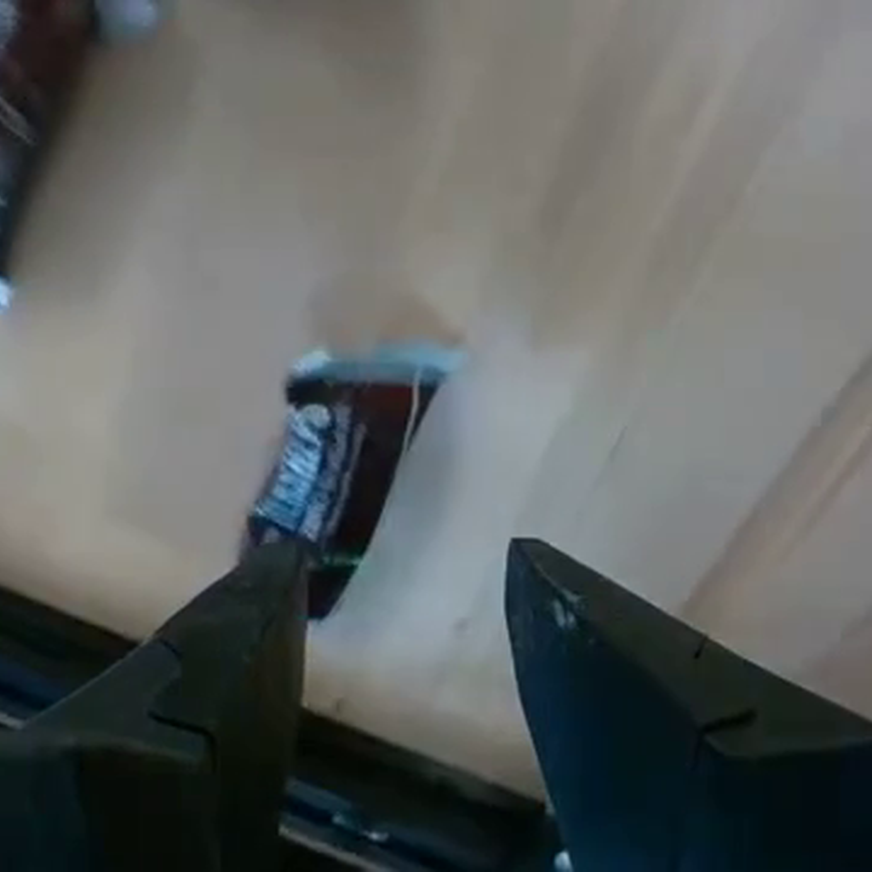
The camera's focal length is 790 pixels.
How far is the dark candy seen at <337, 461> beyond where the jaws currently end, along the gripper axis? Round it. The dark candy seen at <337, 461>: 4 centimeters.
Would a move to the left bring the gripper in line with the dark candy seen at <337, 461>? yes
